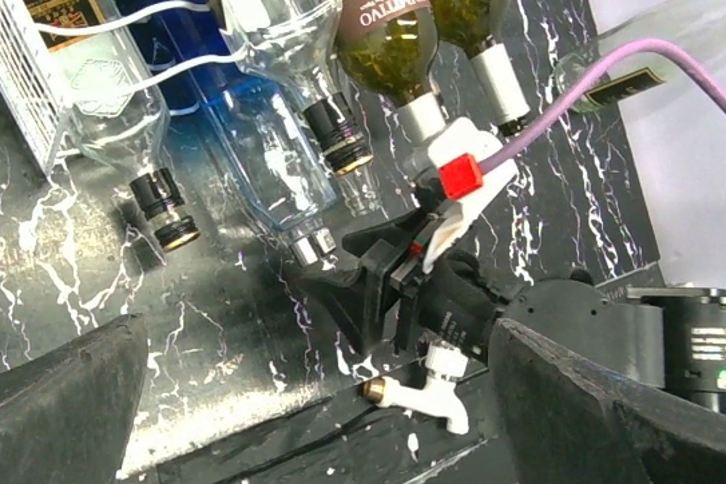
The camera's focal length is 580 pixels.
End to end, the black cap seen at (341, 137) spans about 4.7 cm.
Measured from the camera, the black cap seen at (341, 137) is 36.3 cm away.
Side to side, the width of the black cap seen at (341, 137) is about 2.9 cm.
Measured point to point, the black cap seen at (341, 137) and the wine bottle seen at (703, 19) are 47.1 cm apart.
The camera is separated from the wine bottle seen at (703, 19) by 58.6 cm.
